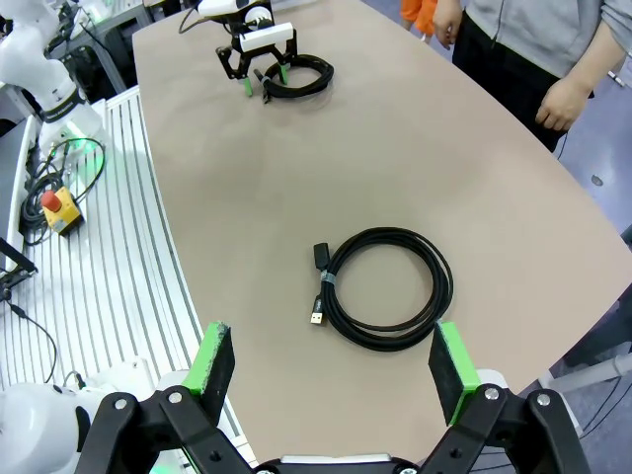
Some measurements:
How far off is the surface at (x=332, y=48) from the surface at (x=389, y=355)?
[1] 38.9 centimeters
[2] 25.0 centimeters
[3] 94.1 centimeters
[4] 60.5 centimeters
4
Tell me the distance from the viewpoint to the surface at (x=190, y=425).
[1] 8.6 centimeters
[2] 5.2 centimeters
1
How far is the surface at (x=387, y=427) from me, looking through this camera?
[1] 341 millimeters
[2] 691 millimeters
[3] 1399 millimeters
1
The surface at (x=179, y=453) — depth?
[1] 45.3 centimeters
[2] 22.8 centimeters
1
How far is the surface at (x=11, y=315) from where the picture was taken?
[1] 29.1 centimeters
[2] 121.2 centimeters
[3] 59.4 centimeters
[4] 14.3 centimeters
3
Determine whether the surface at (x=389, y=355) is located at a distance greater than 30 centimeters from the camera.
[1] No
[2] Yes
2
